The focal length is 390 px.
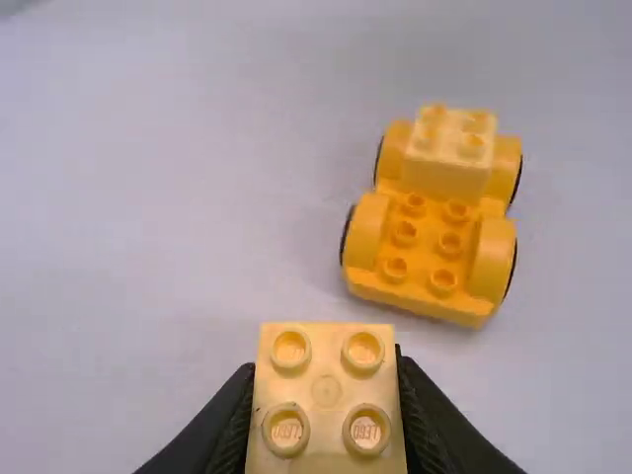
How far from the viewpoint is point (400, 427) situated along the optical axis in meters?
0.078

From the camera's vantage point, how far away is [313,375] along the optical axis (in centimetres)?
8.4

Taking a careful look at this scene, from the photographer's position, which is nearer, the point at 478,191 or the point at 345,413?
the point at 345,413

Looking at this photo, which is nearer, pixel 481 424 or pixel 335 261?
pixel 481 424

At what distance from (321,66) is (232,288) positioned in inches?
7.00

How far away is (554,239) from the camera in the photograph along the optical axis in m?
0.166

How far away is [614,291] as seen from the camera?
149 millimetres

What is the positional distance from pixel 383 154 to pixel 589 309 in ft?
0.330

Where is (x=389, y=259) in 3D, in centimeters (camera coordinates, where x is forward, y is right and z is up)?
(13.5, 2.3, -0.6)

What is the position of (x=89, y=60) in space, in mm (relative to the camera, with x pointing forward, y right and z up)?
(293, -181, 139)

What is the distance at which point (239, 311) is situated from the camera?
155mm

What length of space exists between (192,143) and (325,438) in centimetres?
19.0

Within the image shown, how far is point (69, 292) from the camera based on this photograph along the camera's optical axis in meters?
0.165

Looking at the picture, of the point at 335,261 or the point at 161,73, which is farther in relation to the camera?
the point at 161,73

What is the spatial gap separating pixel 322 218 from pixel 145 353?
9.3cm

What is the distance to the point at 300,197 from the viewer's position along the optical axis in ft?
0.625

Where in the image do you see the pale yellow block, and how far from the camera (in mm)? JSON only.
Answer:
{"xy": [450, 151], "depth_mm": 145}

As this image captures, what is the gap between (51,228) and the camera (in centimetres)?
18.9
